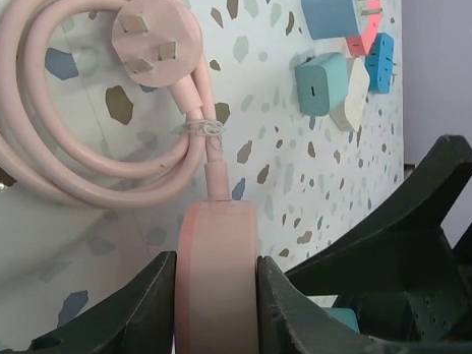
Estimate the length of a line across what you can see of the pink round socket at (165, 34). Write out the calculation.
Actual size: about 3.6 cm
Edge pixels: (121, 60), (195, 17)
Size in the image = sqrt((195 - 121)^2 + (60 - 17)^2) = 86 px
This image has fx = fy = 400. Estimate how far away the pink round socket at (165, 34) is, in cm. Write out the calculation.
Depth = focal length * actual size / size in the image = 400 * 3.6 / 86 = 16.7 cm
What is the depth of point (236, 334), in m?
0.123
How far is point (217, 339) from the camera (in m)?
0.122
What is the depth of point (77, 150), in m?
0.155
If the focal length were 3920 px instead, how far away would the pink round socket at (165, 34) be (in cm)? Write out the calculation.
Depth = focal length * actual size / size in the image = 3920 * 3.6 / 86 = 164.1 cm
